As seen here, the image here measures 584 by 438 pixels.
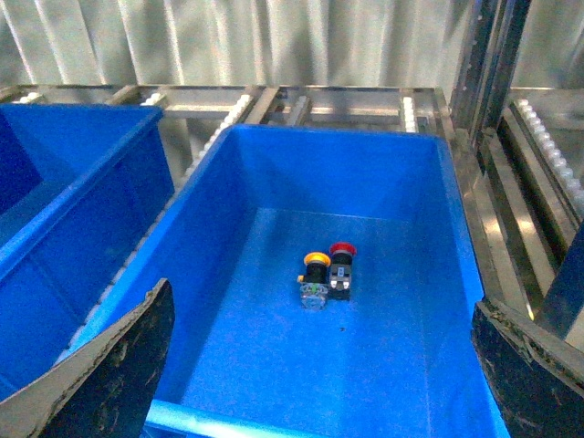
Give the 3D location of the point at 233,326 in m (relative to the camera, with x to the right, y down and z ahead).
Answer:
(-0.080, 0.140, 0.493)

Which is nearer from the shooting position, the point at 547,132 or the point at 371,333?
the point at 371,333

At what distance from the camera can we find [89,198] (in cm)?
49.4

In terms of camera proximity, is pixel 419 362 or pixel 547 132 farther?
pixel 547 132

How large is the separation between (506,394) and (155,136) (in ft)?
2.14

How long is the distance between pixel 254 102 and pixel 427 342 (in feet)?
2.49

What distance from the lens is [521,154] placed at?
2.621 feet

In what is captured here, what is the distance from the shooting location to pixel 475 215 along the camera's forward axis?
24.45 inches

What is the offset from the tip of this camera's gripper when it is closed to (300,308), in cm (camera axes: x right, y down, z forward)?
(0.4, 9.8, 41.4)

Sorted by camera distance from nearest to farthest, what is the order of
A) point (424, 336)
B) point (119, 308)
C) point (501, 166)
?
point (119, 308) < point (424, 336) < point (501, 166)

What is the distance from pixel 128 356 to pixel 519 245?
0.67 metres

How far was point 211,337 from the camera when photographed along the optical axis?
18.91 inches

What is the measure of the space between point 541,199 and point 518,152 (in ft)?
0.59

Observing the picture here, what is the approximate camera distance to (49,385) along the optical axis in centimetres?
6.5

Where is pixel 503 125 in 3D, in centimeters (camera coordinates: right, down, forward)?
(52.0, -24.2, 88.8)

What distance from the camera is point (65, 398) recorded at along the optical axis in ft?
0.20

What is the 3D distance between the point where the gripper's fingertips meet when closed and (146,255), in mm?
326

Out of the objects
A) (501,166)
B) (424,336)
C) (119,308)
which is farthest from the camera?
(501,166)

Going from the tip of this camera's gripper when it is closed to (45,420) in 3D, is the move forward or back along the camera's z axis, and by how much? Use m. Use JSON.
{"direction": "back", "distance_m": 0.042}

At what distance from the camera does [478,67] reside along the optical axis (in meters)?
0.87

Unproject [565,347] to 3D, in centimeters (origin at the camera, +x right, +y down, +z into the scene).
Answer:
(5.8, 2.6, 7.6)

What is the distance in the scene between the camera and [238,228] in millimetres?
654

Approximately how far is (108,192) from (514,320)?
0.56 m

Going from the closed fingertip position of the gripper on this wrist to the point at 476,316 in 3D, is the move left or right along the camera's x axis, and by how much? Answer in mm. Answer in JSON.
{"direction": "right", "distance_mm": 43}

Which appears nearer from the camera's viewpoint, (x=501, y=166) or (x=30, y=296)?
(x=30, y=296)

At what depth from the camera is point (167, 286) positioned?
9.7 centimetres

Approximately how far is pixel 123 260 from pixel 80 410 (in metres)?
0.56
